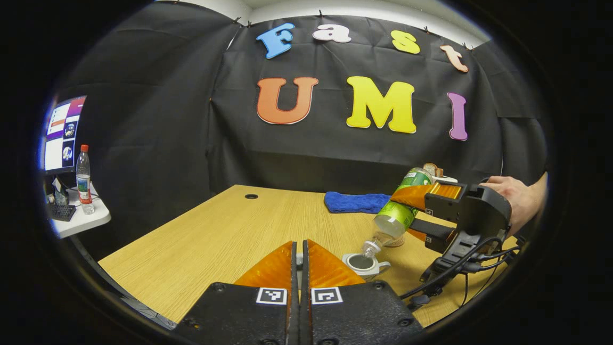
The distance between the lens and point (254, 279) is 7.9 cm.
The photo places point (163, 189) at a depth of 55.5 cm.
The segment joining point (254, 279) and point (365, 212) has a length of 53.9 cm.
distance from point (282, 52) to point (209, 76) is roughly 44.6 cm
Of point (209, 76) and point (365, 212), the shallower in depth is point (365, 212).
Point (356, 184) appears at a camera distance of 74.6 cm.
